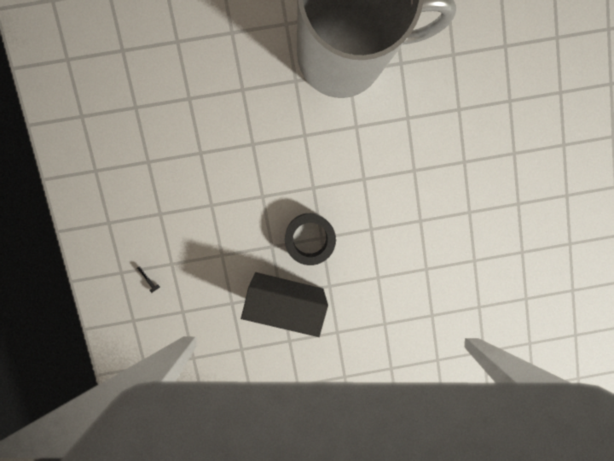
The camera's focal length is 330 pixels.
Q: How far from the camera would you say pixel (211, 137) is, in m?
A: 0.301 m.
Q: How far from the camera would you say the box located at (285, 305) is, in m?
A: 0.273 m.
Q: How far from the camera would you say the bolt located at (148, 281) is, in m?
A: 0.309 m.
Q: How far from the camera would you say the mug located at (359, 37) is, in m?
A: 0.291 m.
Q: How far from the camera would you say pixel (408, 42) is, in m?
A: 0.274 m.
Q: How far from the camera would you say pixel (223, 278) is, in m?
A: 0.318 m.
